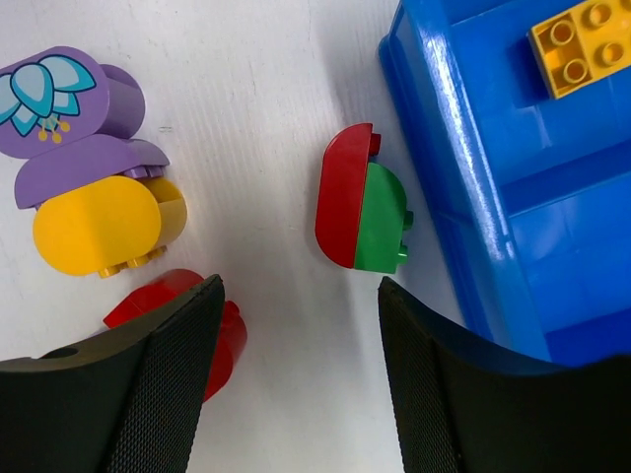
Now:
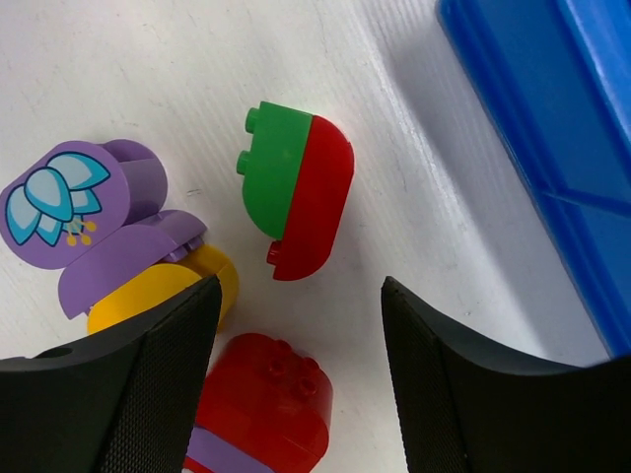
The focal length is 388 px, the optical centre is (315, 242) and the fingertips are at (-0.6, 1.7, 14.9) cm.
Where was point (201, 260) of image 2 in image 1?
[157, 187]
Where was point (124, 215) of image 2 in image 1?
[99, 124]
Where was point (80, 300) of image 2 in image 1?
[34, 193]
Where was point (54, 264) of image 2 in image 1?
[19, 153]
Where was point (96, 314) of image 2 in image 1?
[45, 212]
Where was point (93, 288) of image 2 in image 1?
[50, 184]
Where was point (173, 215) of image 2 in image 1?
[142, 142]
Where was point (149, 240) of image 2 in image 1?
[115, 154]
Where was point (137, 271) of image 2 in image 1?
[97, 177]
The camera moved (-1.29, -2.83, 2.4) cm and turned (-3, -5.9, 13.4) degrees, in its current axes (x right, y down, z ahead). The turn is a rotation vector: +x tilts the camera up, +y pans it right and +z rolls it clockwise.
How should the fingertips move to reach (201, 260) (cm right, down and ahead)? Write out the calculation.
In image 1: (157, 187)
Lens distortion: small
With the camera's turn undone = (157, 187) rotated by (3, 5.9, -13.4) degrees = (190, 201)
Parallax in y = 201 − 260 = -59 px
Pixels from centre = 201 − 242 = -41 px
Depth = (focal length × move down − pixels from centre × move ahead) ÷ parallax = (388 × (-2.83) − (-41) × 2.4) ÷ (-59) = (-1098.04 − (-98.4)) ÷ (-59) = -999.64 ÷ (-59) = 16.9 cm
Right of the camera = (x − centre x) × depth ÷ focal length = (201 − 315) × 16.9 ÷ 388 = -5.0 cm
Down from the camera = (y − centre y) × depth ÷ focal length = (260 − 242) × 16.9 ÷ 388 = 0.8 cm
From the fingertips = (right, down, depth) − fingertips = (-5.0, 0.8, 16.9) − (-0.6, 1.7, 14.9) = (-4.4, -0.9, 2.0) cm
Between the fingers? no
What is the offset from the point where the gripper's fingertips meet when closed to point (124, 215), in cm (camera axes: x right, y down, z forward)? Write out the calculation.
In image 1: (99, 124)
Lens distortion: small
With the camera's turn undone = (99, 124) rotated by (3, 5.9, -13.4) degrees = (123, 156)
Parallax in y = 156 − 215 = -59 px
Pixels from centre = 156 − 242 = -86 px
Depth = (focal length × move down − pixels from centre × move ahead) ÷ parallax = (388 × (-2.83) − (-86) × 2.4) ÷ (-59) = (-1098.04 − (-206.4)) ÷ (-59) = -891.64 ÷ (-59) = 15.1 cm
Right of the camera = (x − centre x) × depth ÷ focal length = (124 − 315) × 15.1 ÷ 388 = -7.4 cm
Down from the camera = (y − centre y) × depth ÷ focal length = (215 − 242) × 15.1 ÷ 388 = -1.1 cm
From the fingertips = (right, down, depth) − fingertips = (-7.4, -1.1, 15.1) − (-0.6, 1.7, 14.9) = (-6.8, -2.8, 0.2) cm
Between the fingers? no
